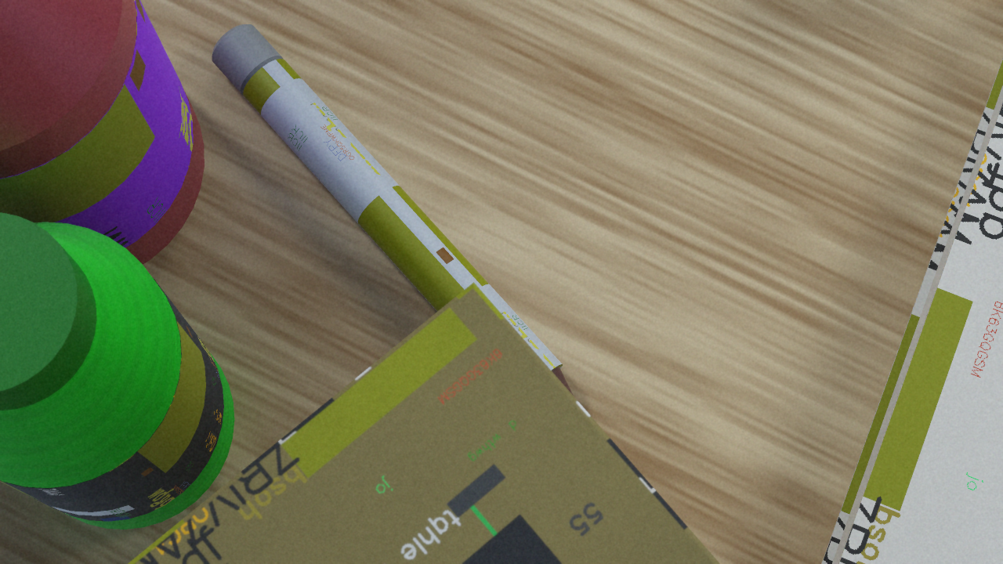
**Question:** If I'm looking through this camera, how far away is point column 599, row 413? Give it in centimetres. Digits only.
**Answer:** 36.3

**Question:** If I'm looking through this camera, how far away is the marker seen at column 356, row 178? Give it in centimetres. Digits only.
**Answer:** 36.4

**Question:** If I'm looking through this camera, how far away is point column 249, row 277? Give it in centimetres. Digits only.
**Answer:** 37.1

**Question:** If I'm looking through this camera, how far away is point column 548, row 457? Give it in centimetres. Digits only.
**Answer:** 23.2

